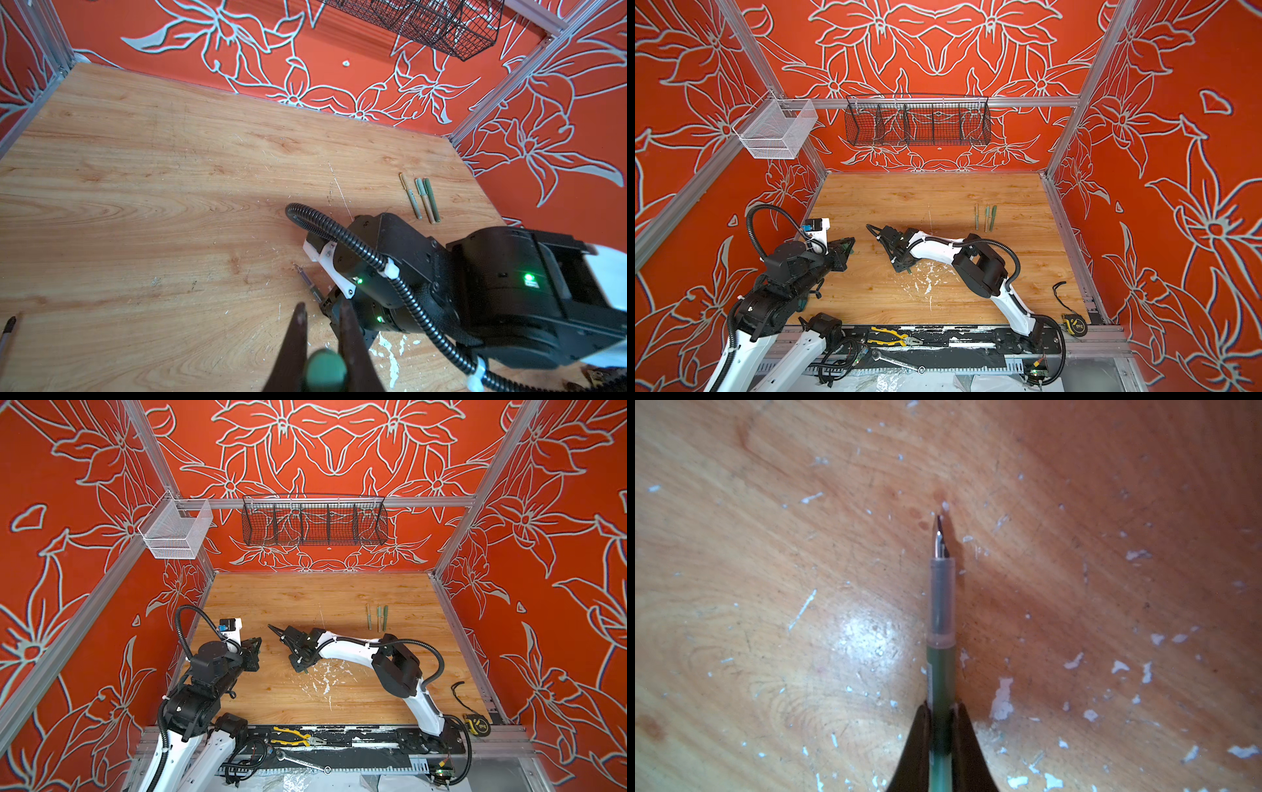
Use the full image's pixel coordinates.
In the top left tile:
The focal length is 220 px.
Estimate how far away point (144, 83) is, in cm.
49.1
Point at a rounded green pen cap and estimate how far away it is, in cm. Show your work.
Location: (325, 368)
Opposite edges: (305, 370), (347, 370)
Span in pixels = 347 - 305 = 42 px
Actual span ≈ 1.2 cm
Distance from the camera = focal length × actual span / span in pixels = 220 × 1.2 / 42 = 6.3 cm
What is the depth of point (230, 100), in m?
0.555
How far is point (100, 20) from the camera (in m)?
0.435
